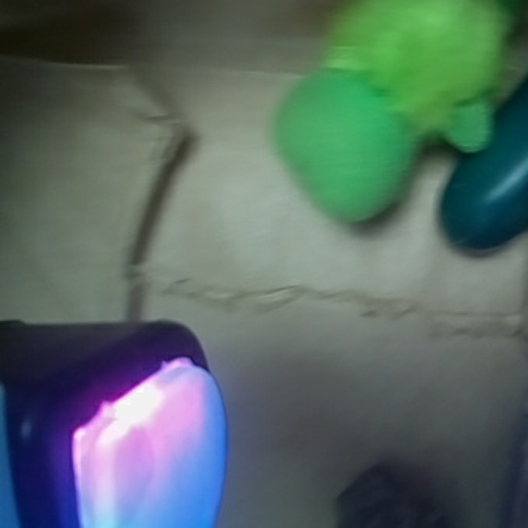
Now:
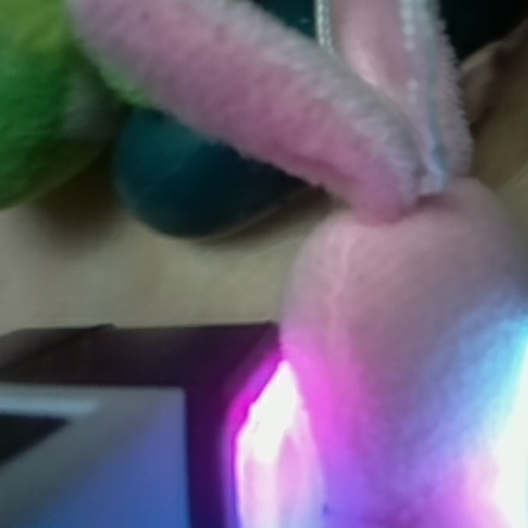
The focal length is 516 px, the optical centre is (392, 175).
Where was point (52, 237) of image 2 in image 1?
[360, 228]
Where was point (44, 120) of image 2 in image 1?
[409, 165]
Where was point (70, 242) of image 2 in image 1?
[372, 230]
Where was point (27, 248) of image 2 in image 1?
[345, 234]
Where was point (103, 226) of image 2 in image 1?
[392, 221]
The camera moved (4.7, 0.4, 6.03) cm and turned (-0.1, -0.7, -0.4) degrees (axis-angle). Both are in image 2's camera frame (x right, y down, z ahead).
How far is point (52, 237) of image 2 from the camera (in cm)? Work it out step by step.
In image 1: (360, 228)
Lens distortion: too large to triangulate
Estimated depth ~ 7.9 cm
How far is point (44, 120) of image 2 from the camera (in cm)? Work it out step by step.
In image 1: (409, 165)
Lens distortion: too large to triangulate
Estimated depth ~ 5.9 cm
